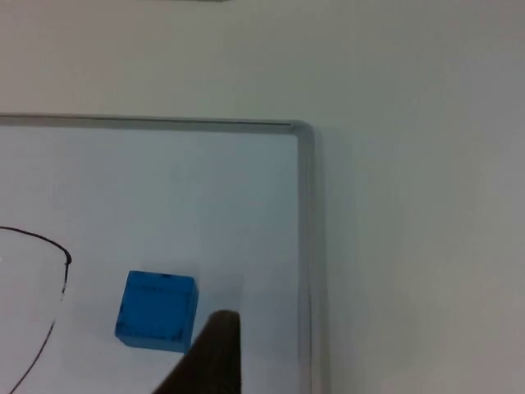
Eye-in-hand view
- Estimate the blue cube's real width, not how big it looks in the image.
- 5.7 centimetres
